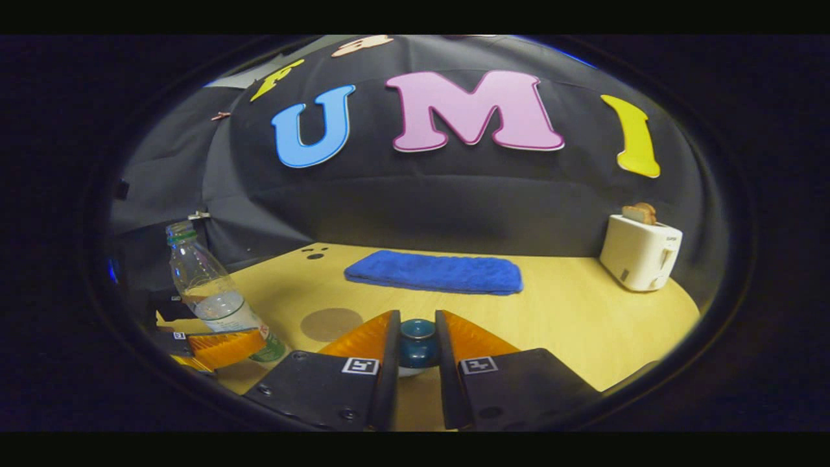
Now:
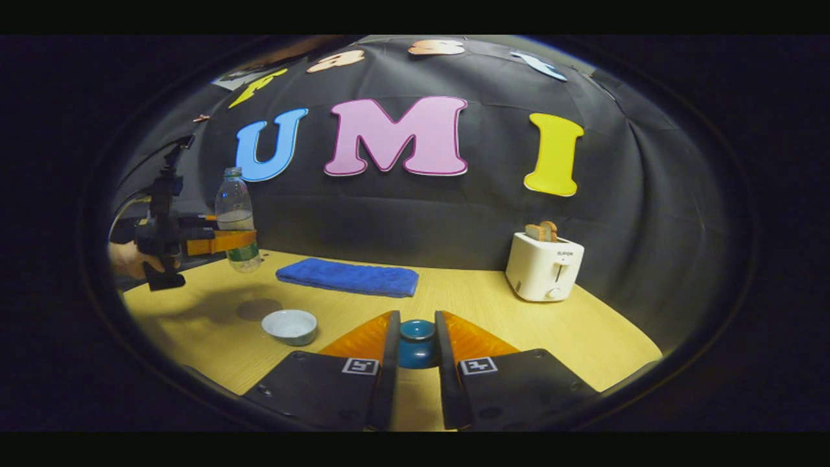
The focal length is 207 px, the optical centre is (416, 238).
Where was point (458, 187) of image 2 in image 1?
[555, 164]
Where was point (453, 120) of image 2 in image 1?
[534, 94]
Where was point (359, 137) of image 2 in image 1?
[431, 108]
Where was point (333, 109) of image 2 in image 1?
[388, 82]
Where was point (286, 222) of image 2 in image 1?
[348, 210]
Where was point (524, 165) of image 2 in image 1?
[614, 143]
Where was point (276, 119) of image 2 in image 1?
[317, 100]
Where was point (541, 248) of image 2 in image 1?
[653, 232]
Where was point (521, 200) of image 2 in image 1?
[613, 180]
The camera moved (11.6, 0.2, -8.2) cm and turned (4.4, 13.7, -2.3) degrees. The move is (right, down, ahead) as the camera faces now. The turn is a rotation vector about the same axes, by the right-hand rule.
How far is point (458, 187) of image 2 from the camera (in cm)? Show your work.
Same point in image 1: (555, 164)
Lens distortion: too large to triangulate
Estimated depth ≈ 54.0 cm
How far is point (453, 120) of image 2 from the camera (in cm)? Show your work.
Same point in image 1: (534, 94)
Lens distortion: too large to triangulate
Estimated depth ≈ 49.1 cm
